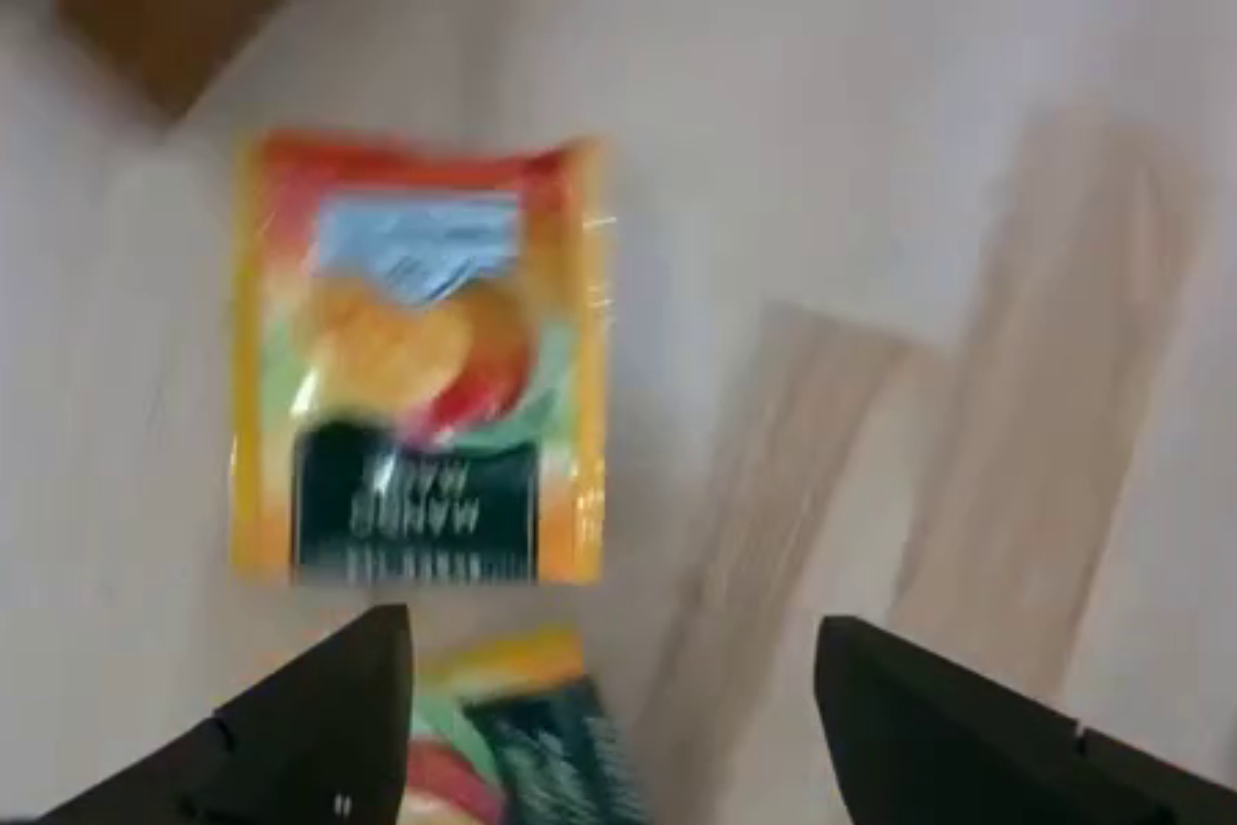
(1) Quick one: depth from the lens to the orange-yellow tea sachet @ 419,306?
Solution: The depth is 14.9 cm.
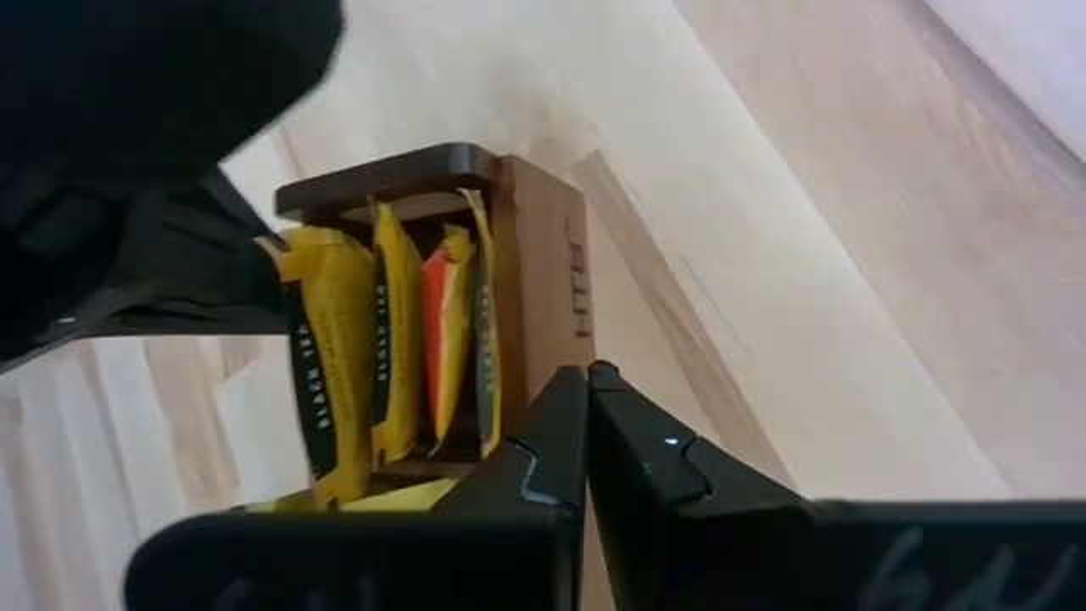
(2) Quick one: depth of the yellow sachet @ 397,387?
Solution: The depth is 12.9 cm.
